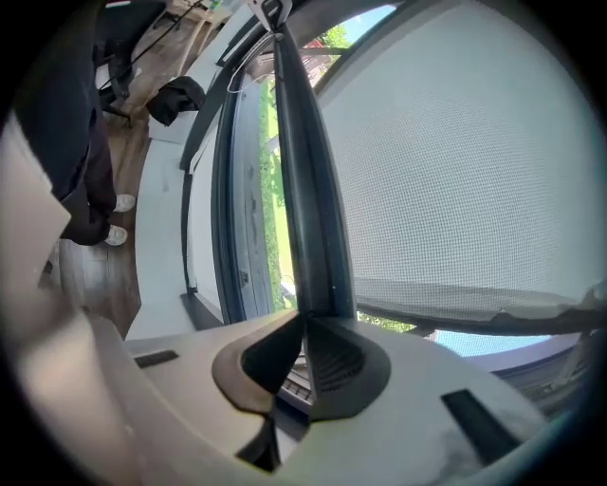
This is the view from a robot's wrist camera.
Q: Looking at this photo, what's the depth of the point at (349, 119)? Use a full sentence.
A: The distance from the camera to the point at (349, 119) is 35.9 centimetres.
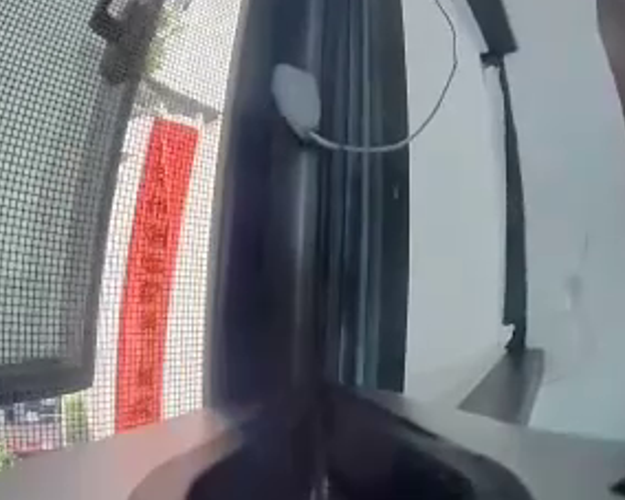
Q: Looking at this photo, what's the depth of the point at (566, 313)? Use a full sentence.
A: The distance from the camera to the point at (566, 313) is 71.5 centimetres.
